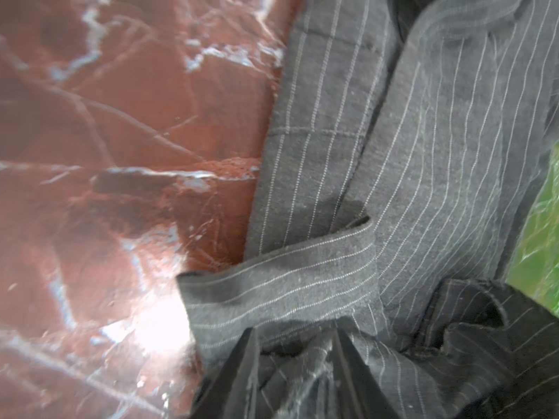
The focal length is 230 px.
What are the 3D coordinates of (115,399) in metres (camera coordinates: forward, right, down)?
(0.128, -0.084, 0.092)

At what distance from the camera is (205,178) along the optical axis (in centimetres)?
11.8

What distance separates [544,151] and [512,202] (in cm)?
3.9

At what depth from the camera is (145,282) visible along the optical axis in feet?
0.392

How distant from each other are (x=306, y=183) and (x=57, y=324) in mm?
127

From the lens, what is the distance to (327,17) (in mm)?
100

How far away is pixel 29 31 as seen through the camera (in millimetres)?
88

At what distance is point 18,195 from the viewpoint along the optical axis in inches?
3.84

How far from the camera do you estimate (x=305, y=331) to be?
0.423 feet

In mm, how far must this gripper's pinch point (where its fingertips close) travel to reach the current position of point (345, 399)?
27

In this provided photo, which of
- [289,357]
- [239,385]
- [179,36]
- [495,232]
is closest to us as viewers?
[239,385]

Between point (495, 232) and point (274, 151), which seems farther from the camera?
point (495, 232)

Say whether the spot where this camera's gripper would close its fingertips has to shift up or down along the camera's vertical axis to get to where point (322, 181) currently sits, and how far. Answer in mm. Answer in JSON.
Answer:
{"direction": "up", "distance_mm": 64}

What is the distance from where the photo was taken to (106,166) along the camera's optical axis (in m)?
0.104

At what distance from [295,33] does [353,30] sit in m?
0.026

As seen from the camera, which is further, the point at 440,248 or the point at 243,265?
the point at 440,248

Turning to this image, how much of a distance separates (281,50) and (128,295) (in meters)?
0.134

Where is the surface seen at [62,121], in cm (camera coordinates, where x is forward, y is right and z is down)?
(9.7, -8.3, -3.2)

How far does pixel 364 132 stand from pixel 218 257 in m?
0.096

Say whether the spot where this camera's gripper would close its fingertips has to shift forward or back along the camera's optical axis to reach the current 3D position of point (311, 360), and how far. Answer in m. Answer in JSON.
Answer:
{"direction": "forward", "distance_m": 0.026}

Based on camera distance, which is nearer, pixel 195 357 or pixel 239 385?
pixel 239 385

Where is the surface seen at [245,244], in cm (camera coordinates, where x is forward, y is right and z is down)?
(13.2, -1.9, 1.8)

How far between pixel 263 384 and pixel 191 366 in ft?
0.152

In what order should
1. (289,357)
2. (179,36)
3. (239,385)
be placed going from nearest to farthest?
1. (239,385)
2. (179,36)
3. (289,357)

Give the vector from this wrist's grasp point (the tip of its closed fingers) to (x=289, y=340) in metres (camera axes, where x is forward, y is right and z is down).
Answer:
(0.034, 0.000, 0.016)

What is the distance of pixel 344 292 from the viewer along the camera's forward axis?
0.126 meters

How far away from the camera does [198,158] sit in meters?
0.115
